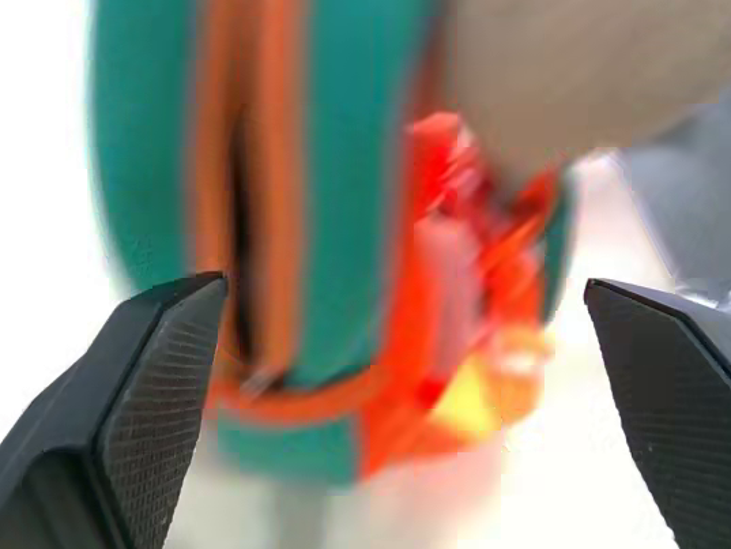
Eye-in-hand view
what is distance of pixel 91,533 to the camera
Give it in mm. Use a full sentence.
=> The z-distance from the camera to pixel 91,533 is 62mm.
how far away is pixel 618,357 from the camera in this shot
Give it in mm. Use a full sentence.
=> Pixel 618,357 sits 94mm from the camera.
Please report the distance between the lens and pixel 135,303. Give it in mm. Use a full sentence.
=> The depth at pixel 135,303 is 78mm.
Quick one: depth of pixel 679,482 in mm? Use a full sentence.
=> Pixel 679,482 lies at roughly 75mm from the camera.
Which one's nearer, pixel 701,540 or pixel 309,145? Use a full sentence.
=> When pixel 701,540 and pixel 309,145 are compared by distance to the camera, the closer is pixel 701,540.
Where along the depth axis is pixel 93,536, counting from the camera in mm? Use a full sentence.
=> Pixel 93,536 appears at a camera distance of 62mm.
Pixel 93,536 and pixel 618,357: distance in mm? Use a full sentence.
=> The estimated distance from pixel 618,357 to pixel 93,536 is 83mm.
Now find how far pixel 91,533 is from pixel 701,540. Give it in mm. Use a full sentence.
=> Pixel 91,533 lies at a distance from pixel 701,540 of about 77mm.
